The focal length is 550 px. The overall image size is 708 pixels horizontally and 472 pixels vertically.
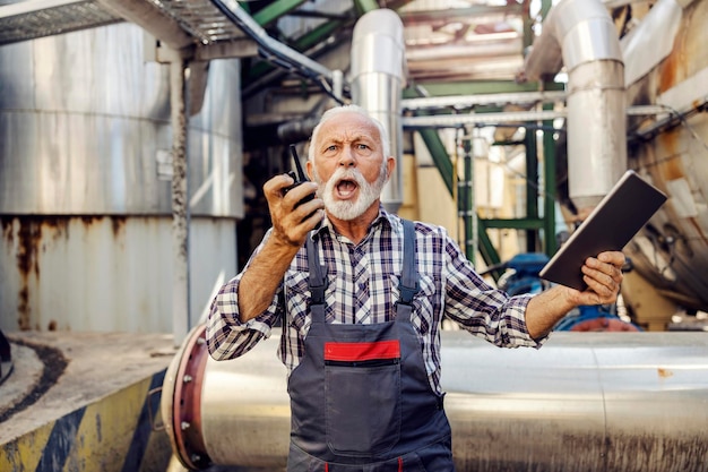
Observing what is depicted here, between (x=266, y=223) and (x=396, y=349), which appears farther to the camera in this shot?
(x=266, y=223)

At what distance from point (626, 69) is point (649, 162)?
1.08 m

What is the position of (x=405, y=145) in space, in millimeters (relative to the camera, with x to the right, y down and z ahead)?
(909, -1598, 9781)

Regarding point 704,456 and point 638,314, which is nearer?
point 704,456

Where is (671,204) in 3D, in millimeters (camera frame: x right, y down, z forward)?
(2444, -244, 4266)

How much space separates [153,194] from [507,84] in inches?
167

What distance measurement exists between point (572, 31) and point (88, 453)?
4273 millimetres

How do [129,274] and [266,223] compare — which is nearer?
[129,274]

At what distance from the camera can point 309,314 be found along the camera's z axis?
60.7 inches

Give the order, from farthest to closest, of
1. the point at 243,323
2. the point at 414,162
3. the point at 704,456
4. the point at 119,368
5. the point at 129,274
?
the point at 414,162 → the point at 129,274 → the point at 119,368 → the point at 704,456 → the point at 243,323

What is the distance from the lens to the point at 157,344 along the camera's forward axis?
15.1ft

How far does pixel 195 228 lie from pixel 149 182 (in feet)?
2.34

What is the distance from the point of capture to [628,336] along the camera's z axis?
2678 mm

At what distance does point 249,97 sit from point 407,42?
2.63m

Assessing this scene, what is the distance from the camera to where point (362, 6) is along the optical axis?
6.48 m

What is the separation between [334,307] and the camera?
5.04ft

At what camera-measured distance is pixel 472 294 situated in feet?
5.57

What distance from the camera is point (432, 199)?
9.73m

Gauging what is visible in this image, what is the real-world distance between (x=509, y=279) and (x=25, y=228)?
465 centimetres

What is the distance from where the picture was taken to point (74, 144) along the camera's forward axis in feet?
16.9

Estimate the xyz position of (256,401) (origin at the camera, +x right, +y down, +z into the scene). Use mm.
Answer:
(-451, 761, 2553)

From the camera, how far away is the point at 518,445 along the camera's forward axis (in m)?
2.42

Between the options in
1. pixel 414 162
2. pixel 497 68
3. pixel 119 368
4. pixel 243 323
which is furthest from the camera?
pixel 414 162
